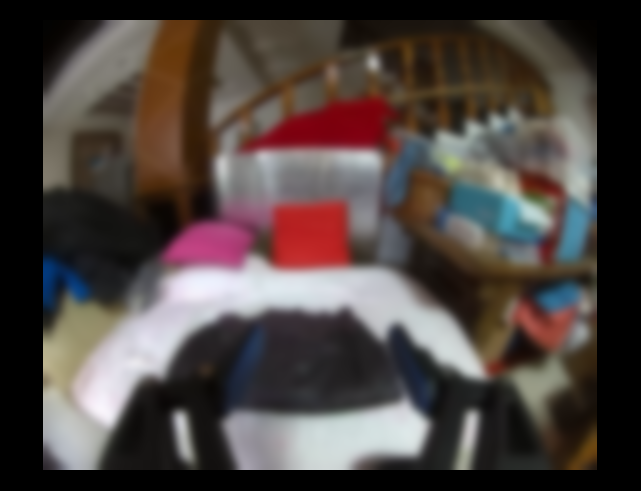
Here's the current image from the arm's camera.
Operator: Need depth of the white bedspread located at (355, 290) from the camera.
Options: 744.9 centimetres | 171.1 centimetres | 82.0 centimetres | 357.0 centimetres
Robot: 82.0 centimetres
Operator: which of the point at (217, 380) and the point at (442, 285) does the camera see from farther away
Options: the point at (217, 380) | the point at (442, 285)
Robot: the point at (442, 285)
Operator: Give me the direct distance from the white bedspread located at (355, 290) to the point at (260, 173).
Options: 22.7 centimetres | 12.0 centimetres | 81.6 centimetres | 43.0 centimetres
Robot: 81.6 centimetres
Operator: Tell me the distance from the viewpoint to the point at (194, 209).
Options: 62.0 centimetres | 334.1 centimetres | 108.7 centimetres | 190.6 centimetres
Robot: 108.7 centimetres
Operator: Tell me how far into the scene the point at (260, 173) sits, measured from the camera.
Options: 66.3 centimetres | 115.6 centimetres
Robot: 115.6 centimetres
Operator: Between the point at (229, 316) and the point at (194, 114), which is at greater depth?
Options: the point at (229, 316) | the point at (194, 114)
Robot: the point at (194, 114)
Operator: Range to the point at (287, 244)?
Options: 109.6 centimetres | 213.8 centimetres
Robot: 109.6 centimetres
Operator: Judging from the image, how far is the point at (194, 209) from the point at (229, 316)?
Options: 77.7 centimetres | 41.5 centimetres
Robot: 77.7 centimetres
